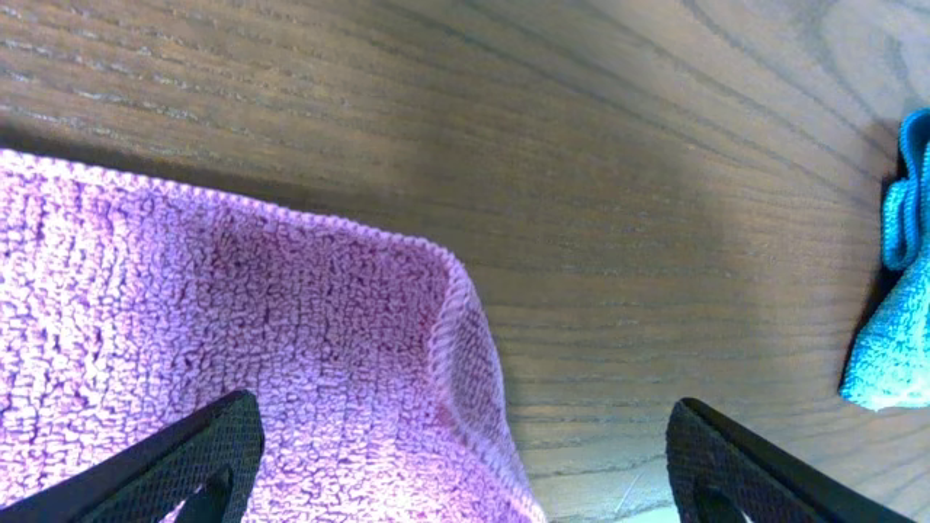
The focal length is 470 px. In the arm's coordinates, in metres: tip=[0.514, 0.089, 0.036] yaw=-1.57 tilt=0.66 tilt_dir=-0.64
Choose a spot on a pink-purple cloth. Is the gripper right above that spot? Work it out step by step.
Pink-purple cloth: at (189, 292)
Spot straight below the gripper: (404, 398)
Offset right in the image ≈ -0.052 m
Offset up in the image ≈ 0.028 m
Image right, in the arm's axes = (cos(yaw), sin(yaw)) = (cos(-1.57), sin(-1.57)) = (0.001, -1.000)
Image up, in the arm's axes = (-sin(yaw), cos(yaw)) = (1.000, 0.001)
Move = offset right · image right + offset up · image up = -0.052 · (0.001, -1.000) + 0.028 · (1.000, 0.001) = (0.028, 0.052) m
Goal = tip + move = (0.514, 0.089) + (0.028, 0.052) = (0.542, 0.141) m
Length of the move = √(0.028² + 0.052²) = 0.059 m
Lined up (within 0.02 m)? 0.059 ≥ 0.02, so no
